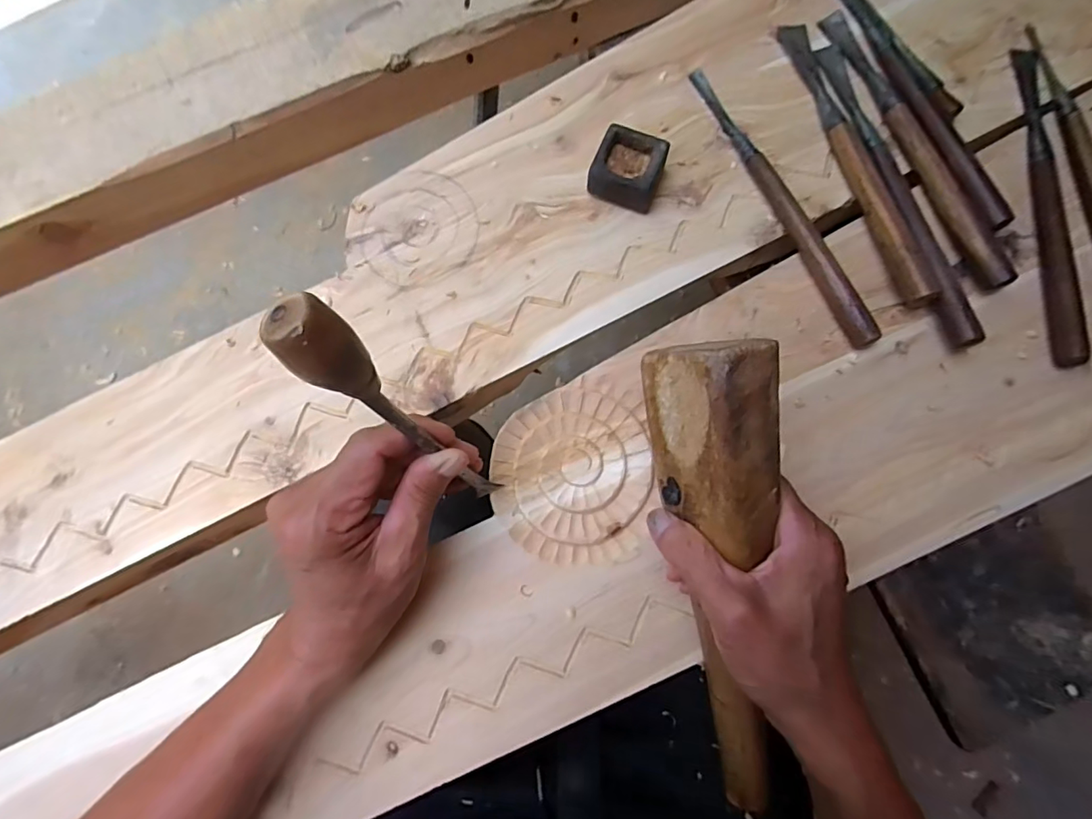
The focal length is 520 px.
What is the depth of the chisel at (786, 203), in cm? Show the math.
Edges: (696, 69), (870, 346)
True span ≈ 23.7 cm
Span in the image = √((870 - 696)² + (346 - 69)²) = 327 px
Depth = focal length · true span / span in the image = 520 · 23.7 / 327 = 37.7 cm
